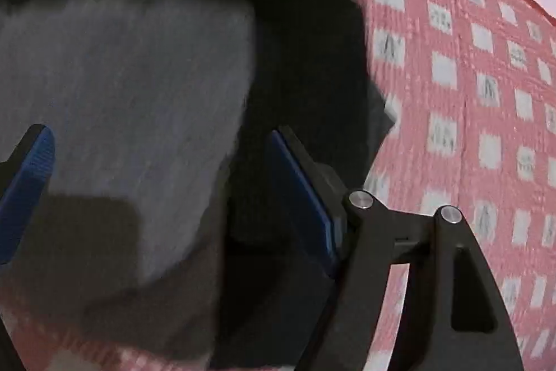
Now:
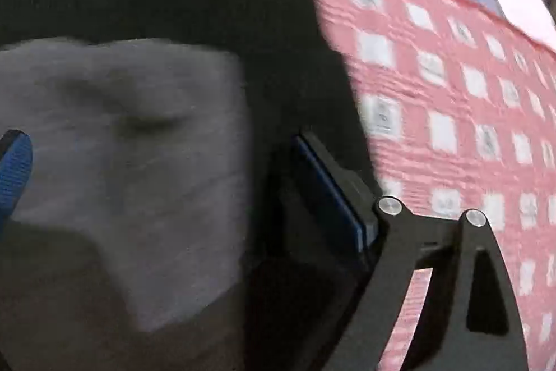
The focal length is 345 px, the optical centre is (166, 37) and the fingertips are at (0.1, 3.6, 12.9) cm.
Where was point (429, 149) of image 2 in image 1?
[430, 84]
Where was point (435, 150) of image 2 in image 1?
[435, 86]
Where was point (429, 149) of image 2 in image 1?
[429, 84]
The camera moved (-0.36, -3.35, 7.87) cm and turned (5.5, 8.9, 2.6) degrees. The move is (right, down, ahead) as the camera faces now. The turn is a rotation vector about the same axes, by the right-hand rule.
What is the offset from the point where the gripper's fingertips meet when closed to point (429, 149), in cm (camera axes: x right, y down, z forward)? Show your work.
Match in image 1: (430, 84)
Lens distortion: significant, but it mostly cancels in the depth
Corrected for the turn = (430, 84) rotated by (-5.5, -8.9, -2.6) degrees = (359, 102)
Disparity in x = 359 - 429 = -70 px
Pixels from centre = 359 - 166 = 193 px
Depth = (focal length * move right - pixels from centre * move ahead) / disparity = (345 * (-0.36) - 193 * 7.87) / (-70) = (-124.2 - 1518.91) / (-70) = -1643.11 / (-70) = 23.5 cm
Right of the camera ~ 24.1 cm
Down from the camera ~ 10.2 cm
From the fingertips = (right, down, depth) - fingertips = (24.1, 10.2, 23.5) - (0.1, 3.6, 12.9) = (24.0, 6.6, 10.6) cm
Would closing now pinch that exact spot? no
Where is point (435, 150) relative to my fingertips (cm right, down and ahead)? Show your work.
Match in image 1: (435, 86)
Lens distortion: too large to triangulate
Depth by eye ~ 22.5 cm
Right of the camera ~ 24.0 cm
Down from the camera ~ 10.1 cm
From the fingertips = (right, down, depth) - fingertips = (24.0, 10.1, 22.5) - (0.1, 3.6, 12.9) = (23.9, 6.5, 9.6) cm
Would closing now pinch that exact spot? no
